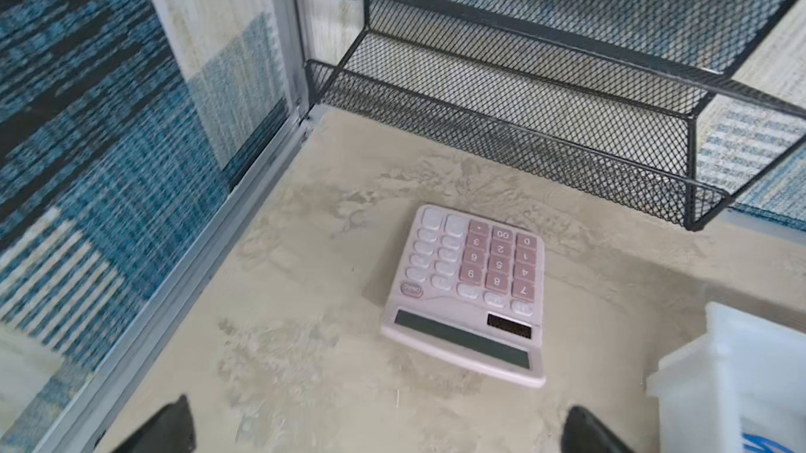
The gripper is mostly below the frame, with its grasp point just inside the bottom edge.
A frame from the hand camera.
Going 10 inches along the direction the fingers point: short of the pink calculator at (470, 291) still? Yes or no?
no

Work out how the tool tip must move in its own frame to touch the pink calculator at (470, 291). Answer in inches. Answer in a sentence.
Go 3.1 inches to the right, 4.3 inches down and 7.5 inches forward.

